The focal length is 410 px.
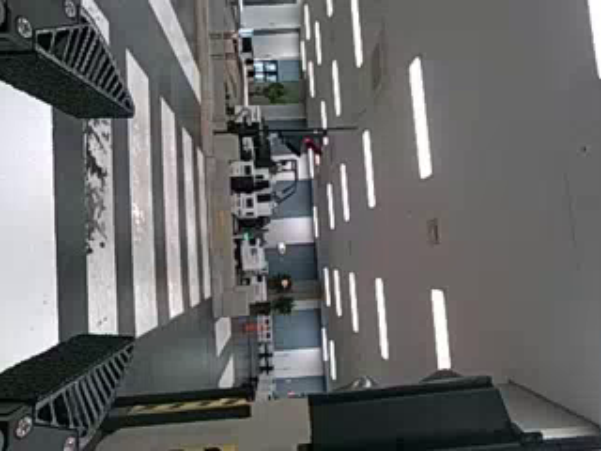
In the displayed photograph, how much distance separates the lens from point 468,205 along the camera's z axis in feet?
11.423

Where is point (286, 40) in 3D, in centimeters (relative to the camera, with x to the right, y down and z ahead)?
(-41.5, -530.4, 1161.4)

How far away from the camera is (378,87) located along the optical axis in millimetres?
5887

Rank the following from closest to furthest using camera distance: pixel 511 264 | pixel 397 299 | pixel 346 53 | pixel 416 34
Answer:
pixel 511 264 → pixel 416 34 → pixel 397 299 → pixel 346 53

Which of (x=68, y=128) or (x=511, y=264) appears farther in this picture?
(x=511, y=264)

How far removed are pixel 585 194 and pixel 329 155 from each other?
26.823ft

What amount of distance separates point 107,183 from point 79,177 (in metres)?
0.396

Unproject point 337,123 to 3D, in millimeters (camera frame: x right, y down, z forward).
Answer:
(811, -2305, 9208)

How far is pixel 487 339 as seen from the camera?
3281 mm

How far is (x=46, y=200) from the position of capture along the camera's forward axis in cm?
58.8

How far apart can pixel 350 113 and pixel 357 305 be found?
12.389ft

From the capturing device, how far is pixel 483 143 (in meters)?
3.162

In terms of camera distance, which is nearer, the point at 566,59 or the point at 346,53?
the point at 566,59

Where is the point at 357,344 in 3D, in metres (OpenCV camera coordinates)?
(1.163, 2.447, 8.428)

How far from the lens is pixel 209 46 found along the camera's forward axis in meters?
6.715

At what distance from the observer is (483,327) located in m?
3.339

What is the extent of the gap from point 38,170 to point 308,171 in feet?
36.836

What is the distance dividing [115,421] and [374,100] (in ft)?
17.905

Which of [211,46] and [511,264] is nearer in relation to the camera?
[511,264]

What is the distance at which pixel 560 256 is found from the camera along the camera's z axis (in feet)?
7.854

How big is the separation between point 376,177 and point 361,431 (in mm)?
5276

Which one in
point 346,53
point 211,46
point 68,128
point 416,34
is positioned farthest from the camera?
point 346,53

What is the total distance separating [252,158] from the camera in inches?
366.37
